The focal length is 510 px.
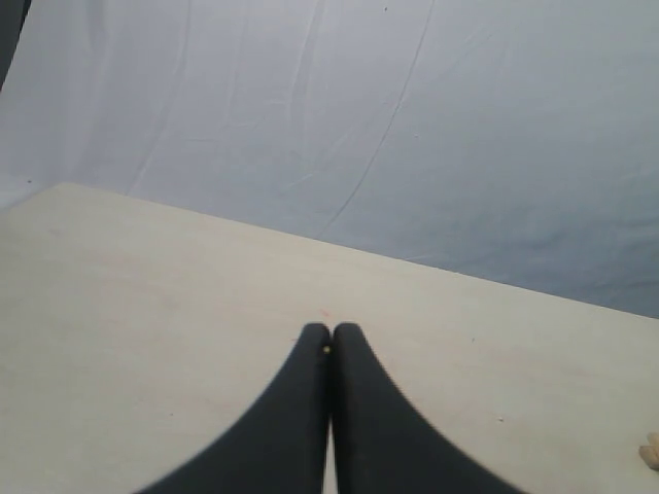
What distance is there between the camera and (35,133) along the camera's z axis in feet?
2.334

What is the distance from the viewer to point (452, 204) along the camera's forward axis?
0.719 meters

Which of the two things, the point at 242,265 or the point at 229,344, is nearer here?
the point at 229,344

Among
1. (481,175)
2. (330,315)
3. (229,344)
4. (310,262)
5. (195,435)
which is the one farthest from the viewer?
(481,175)

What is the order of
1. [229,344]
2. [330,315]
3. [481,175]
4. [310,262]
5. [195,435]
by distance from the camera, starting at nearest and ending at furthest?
1. [195,435]
2. [229,344]
3. [330,315]
4. [310,262]
5. [481,175]

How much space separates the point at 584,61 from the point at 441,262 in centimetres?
32.1

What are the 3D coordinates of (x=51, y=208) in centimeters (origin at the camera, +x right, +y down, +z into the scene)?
(-33.4, -1.9, 61.9)

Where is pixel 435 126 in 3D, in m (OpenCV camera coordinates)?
(0.145, -0.132, 0.685)

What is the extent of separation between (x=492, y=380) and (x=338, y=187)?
358 millimetres

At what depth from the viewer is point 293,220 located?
0.746m

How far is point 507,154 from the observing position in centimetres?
68.9

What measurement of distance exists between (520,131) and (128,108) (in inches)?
20.93

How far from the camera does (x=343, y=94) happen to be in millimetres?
682

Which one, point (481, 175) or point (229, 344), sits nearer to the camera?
point (229, 344)

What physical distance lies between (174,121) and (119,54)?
4.26 inches

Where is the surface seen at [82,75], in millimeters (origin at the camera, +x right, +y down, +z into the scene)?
(-329, -200, 688)

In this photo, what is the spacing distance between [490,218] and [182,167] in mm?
445

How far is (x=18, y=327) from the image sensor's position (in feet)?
1.342

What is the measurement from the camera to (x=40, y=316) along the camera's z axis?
1.399 feet

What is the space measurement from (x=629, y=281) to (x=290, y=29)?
59.1cm

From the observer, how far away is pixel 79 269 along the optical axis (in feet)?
1.651

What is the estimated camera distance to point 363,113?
0.690 metres
